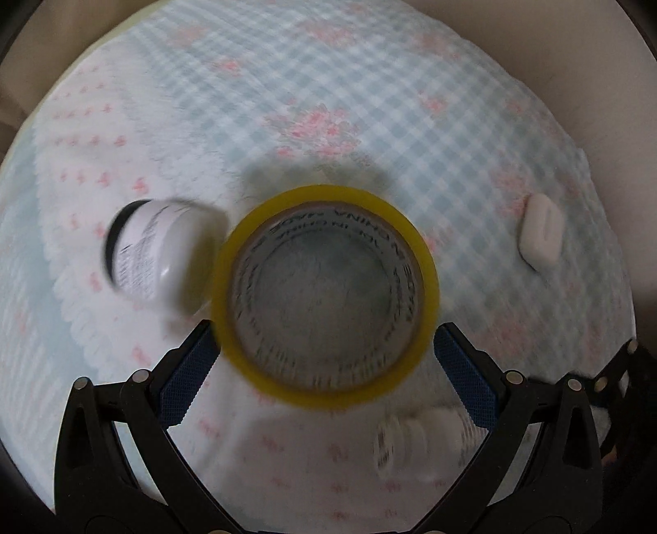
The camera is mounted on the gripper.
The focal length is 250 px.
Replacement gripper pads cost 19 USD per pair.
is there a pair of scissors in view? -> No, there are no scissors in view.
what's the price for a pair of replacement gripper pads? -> 19 USD
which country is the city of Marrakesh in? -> Marrakesh is in Morocco.
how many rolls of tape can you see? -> Just one
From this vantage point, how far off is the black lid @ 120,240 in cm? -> 8.5 centimetres.
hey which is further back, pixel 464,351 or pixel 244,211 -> Pixel 244,211.
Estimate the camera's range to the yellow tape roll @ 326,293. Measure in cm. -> 13.0 centimetres.
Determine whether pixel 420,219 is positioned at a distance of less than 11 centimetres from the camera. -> No.
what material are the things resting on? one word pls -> Fabric
